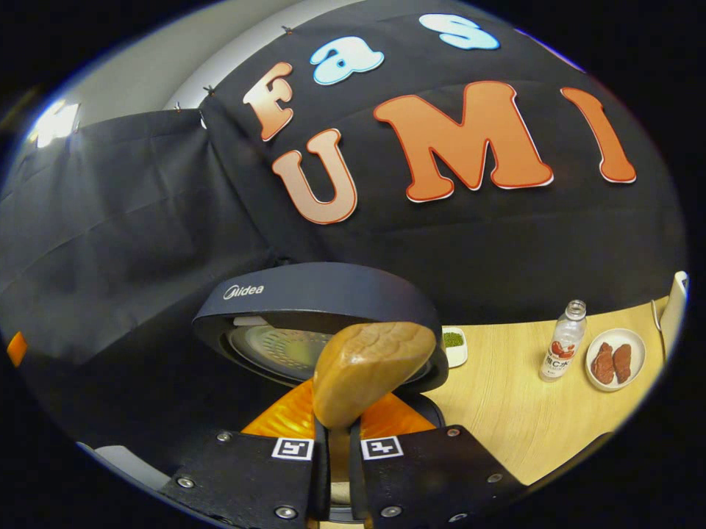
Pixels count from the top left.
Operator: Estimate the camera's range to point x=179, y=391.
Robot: 61.4 cm.
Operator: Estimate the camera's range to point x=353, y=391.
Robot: 7.8 cm.
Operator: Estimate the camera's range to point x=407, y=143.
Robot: 47.9 cm.
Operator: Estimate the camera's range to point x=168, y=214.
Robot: 66.9 cm.
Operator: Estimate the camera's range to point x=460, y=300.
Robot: 60.5 cm.
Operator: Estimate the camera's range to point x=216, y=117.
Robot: 71.4 cm.
